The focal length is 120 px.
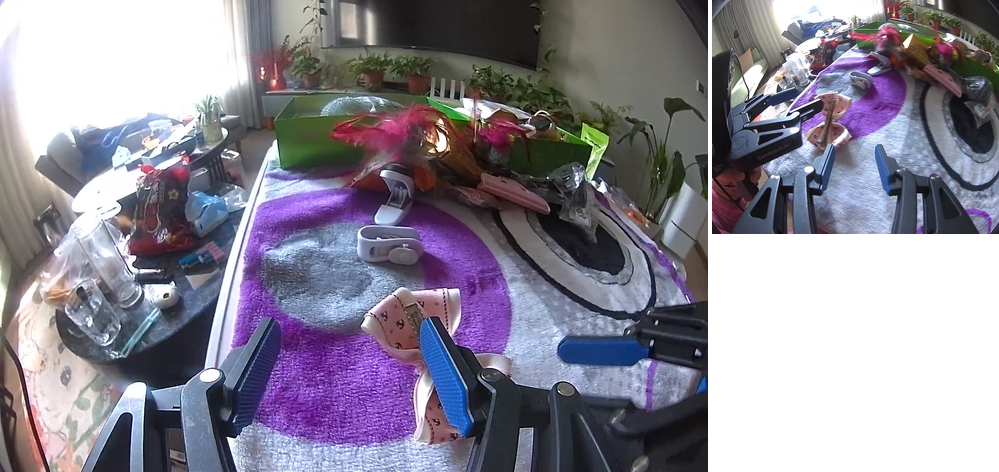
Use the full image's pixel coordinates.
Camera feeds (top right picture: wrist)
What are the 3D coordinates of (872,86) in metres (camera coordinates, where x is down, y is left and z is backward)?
(-0.058, -0.032, -0.220)

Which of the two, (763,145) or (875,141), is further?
(875,141)

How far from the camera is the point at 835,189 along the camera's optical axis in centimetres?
12.4

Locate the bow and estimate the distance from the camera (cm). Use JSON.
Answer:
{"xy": [831, 119], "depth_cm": 16.5}

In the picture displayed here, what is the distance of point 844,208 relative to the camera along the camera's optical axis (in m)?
0.108

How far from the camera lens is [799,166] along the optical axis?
14.7cm

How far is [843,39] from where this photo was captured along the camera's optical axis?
825mm

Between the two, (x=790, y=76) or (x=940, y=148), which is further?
(x=790, y=76)

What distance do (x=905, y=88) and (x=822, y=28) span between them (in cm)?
156.0

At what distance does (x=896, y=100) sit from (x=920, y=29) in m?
0.407

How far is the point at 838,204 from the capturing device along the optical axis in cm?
11.1

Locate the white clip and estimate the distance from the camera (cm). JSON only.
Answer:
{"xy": [861, 78], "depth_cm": 21.3}

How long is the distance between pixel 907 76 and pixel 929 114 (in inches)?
4.04

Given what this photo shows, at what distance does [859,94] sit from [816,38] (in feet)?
4.513

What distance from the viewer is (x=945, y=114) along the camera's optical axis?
0.156 meters

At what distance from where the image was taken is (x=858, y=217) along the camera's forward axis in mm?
99

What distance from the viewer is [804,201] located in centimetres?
4.7

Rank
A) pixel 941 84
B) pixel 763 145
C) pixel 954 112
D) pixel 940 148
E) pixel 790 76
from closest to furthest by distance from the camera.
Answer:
pixel 763 145 < pixel 940 148 < pixel 954 112 < pixel 941 84 < pixel 790 76

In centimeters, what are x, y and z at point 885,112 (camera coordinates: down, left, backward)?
(-0.7, -4.8, -18.1)
